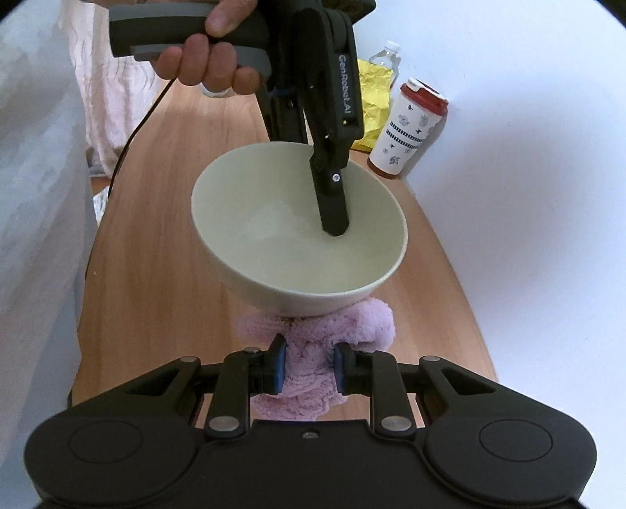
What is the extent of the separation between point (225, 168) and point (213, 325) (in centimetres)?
14.5

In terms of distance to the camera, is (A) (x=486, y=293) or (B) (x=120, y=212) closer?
(B) (x=120, y=212)

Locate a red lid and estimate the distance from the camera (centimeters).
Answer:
[428,99], 36.0 centimeters

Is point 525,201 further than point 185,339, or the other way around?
point 525,201

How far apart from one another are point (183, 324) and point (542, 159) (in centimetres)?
44.6

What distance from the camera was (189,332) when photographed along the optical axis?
238 mm

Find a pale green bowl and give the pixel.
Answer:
[274,243]

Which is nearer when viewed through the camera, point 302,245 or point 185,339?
point 302,245

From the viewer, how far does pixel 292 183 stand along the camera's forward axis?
18.6cm

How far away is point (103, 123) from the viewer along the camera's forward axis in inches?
41.08

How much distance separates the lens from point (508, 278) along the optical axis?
12.52 inches

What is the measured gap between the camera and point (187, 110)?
0.445 meters

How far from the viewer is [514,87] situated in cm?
26.9

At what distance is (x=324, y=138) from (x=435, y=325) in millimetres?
271

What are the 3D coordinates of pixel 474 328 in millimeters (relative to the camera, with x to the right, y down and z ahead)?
(236, 76, 354)

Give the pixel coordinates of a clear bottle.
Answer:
(385, 59)

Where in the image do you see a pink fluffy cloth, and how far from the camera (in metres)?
[337, 325], 0.130 metres

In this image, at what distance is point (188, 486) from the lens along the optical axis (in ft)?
0.120

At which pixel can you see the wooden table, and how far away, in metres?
(157, 274), 0.257 metres

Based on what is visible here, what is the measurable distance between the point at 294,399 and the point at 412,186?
469 millimetres

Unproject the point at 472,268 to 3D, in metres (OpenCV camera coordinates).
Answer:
(0.243, -0.007, 0.376)

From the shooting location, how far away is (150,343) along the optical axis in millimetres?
220
